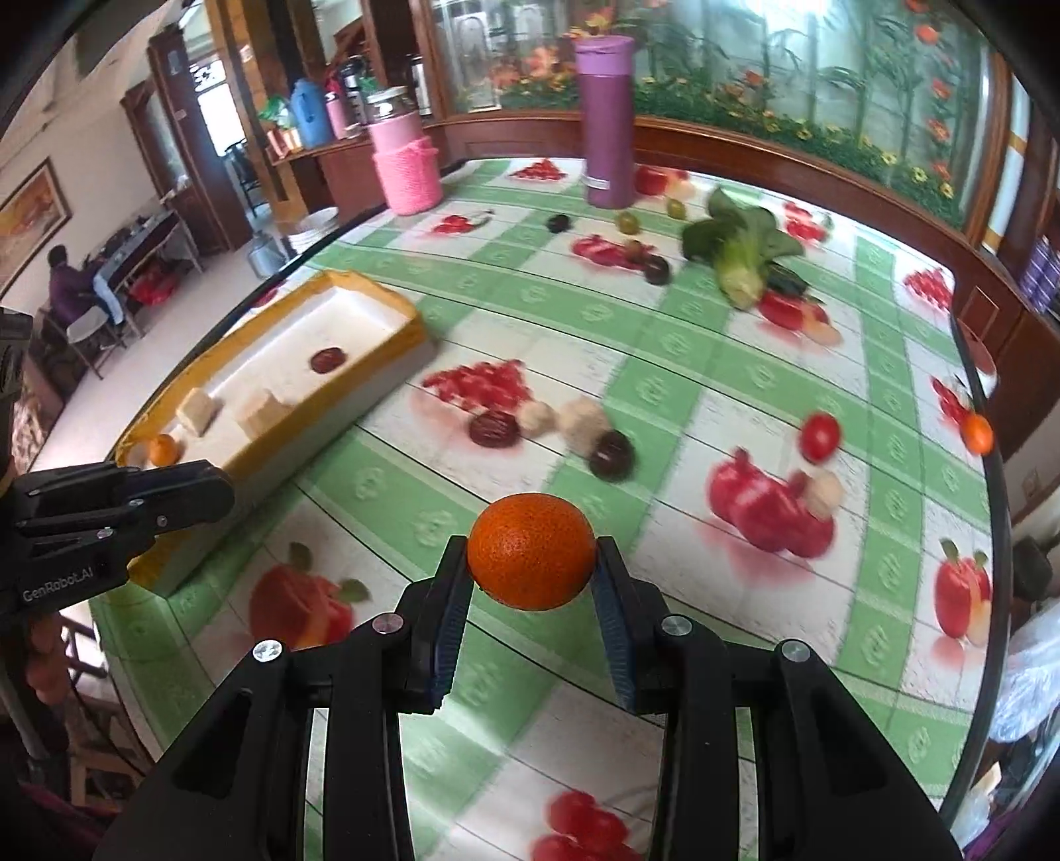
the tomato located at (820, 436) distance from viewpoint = 20 cm
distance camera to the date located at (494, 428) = 24 cm
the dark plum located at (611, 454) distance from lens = 21 cm
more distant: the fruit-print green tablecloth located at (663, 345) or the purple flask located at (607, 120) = the purple flask
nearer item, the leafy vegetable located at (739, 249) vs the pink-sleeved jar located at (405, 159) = the leafy vegetable
